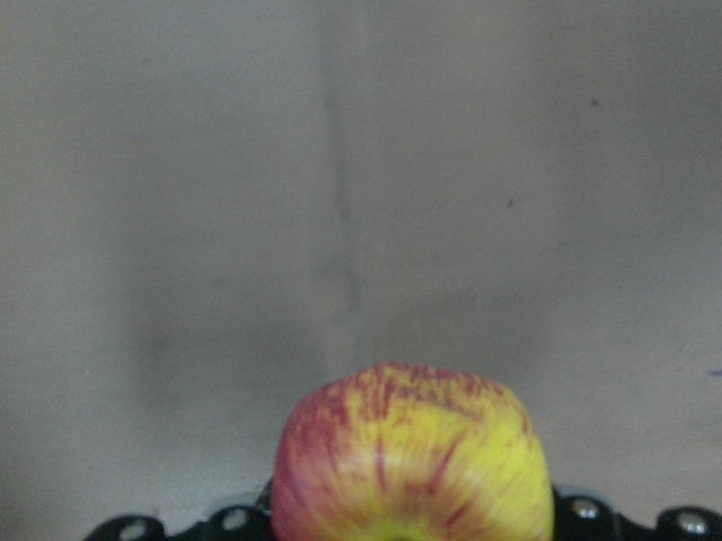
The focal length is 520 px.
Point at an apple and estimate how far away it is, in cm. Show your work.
Pixel: (399, 451)
Endpoints: (278, 451), (542, 451)
Size in the image = 542 - 278 = 264 px
True size: about 6.1 cm
Depth = focal length * true size / size in the image = 520 * 6.1 / 264 = 12.0 cm
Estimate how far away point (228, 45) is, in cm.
19.2
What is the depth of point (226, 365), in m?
0.197
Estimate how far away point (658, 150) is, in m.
0.192
